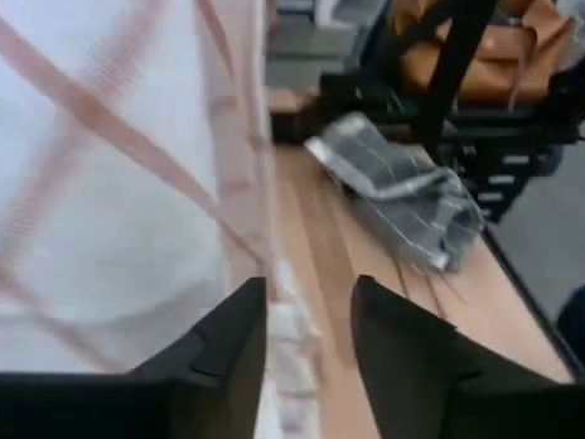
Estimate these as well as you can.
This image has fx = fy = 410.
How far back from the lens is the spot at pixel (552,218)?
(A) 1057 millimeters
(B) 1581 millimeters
B
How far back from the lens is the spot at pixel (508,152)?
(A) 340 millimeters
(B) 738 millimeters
B
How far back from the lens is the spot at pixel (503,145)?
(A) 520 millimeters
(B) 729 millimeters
B
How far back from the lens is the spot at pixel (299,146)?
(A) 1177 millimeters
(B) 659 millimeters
B
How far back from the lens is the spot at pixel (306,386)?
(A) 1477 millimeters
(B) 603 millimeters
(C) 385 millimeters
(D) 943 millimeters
C
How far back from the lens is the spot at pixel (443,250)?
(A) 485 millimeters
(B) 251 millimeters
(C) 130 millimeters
A
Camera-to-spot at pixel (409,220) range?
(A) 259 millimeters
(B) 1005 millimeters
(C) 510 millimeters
C
